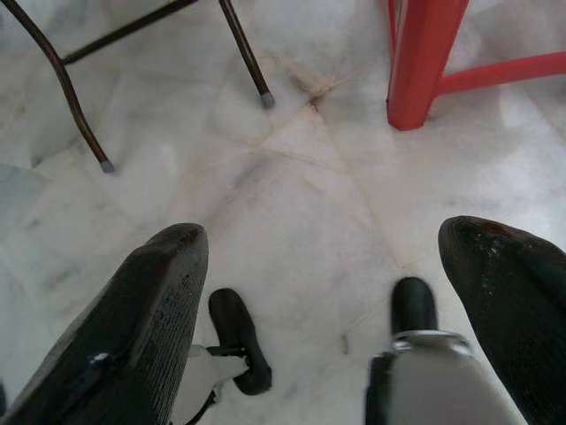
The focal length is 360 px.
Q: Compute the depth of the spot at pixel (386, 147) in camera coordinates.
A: 639 mm, roughly.
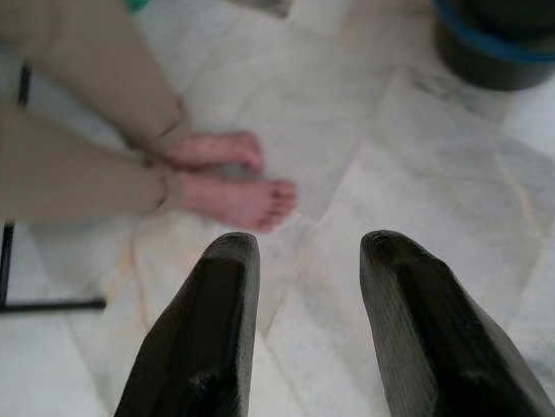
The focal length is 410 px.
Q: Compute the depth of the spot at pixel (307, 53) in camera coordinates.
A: 794 mm, roughly.
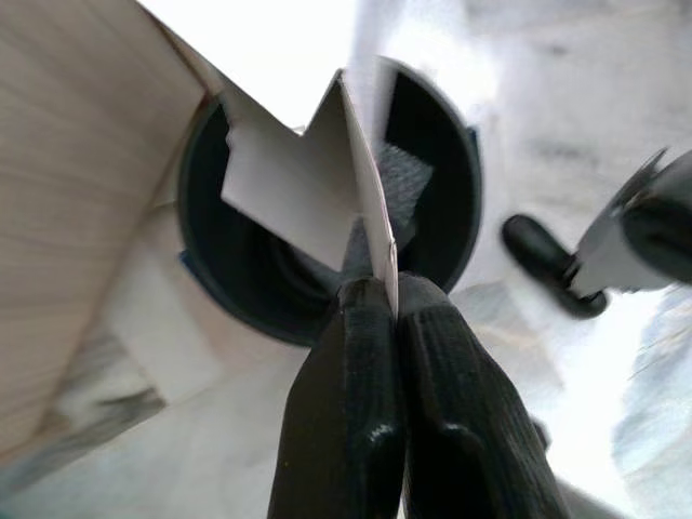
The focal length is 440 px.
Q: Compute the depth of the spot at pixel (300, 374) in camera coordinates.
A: 70 mm, roughly.
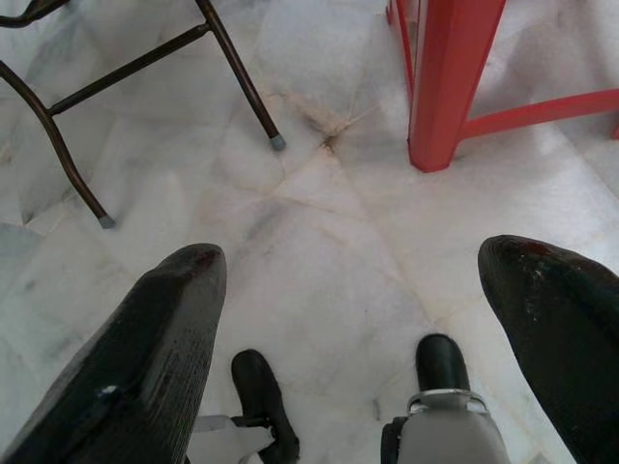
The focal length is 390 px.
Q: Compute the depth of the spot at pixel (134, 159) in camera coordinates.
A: 827 mm, roughly.
